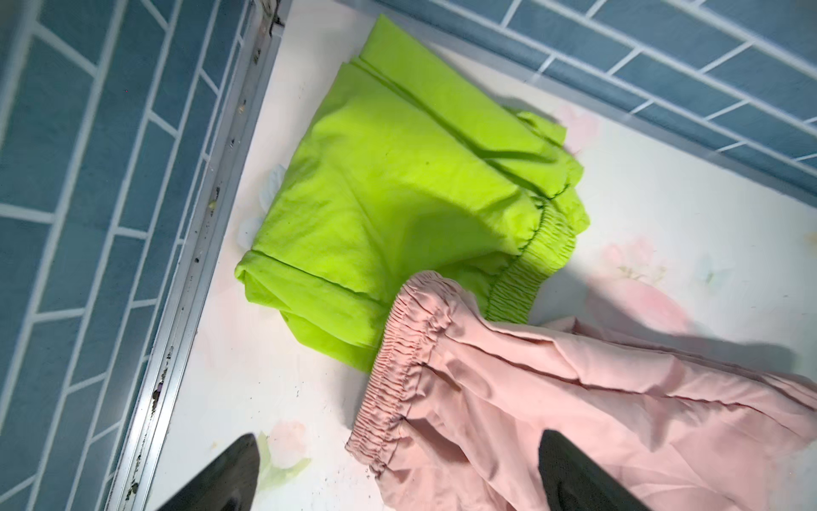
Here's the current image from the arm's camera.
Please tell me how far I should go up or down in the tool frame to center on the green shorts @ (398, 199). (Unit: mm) 28 mm up.
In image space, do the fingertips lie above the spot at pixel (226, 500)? Yes.
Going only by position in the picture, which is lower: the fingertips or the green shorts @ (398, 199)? The fingertips.
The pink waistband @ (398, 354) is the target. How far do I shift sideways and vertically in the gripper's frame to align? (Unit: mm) 2 mm right; 66 mm down.
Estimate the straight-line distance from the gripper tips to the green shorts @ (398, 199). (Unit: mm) 203 mm.
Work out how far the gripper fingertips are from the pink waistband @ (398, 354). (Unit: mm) 133 mm.
